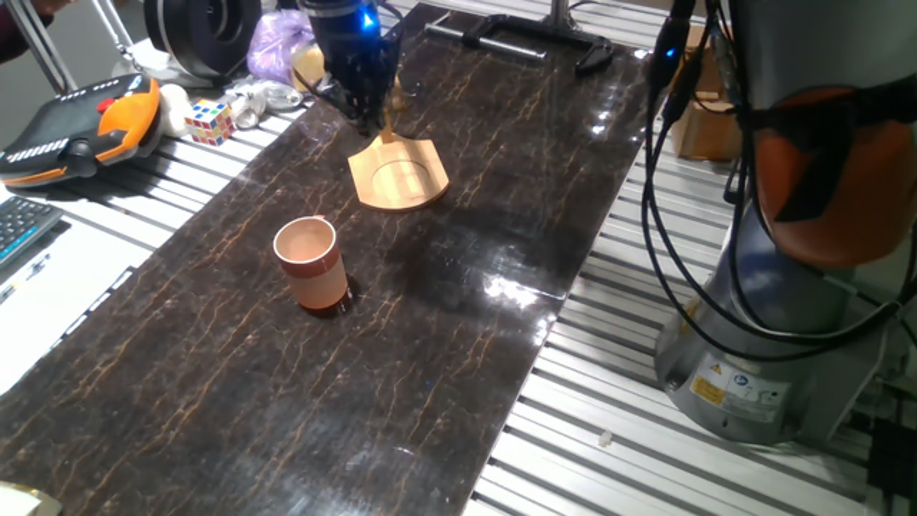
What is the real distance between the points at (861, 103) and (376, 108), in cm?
53.7
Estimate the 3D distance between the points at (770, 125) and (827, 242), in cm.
9.6
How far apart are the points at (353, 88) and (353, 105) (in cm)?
2.8
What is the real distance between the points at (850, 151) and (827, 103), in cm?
3.6
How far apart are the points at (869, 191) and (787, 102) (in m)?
0.083
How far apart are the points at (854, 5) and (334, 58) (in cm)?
49.7
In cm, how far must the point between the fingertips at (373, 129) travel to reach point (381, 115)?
2.4
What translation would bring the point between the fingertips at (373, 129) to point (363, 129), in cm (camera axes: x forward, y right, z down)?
-2.4, -0.9, 0.5
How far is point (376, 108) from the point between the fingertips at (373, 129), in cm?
2.9
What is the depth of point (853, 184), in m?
0.459
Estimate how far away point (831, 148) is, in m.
0.459
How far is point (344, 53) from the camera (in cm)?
71.6
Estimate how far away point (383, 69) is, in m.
0.816
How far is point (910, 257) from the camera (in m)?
0.479
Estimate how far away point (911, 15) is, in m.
0.423
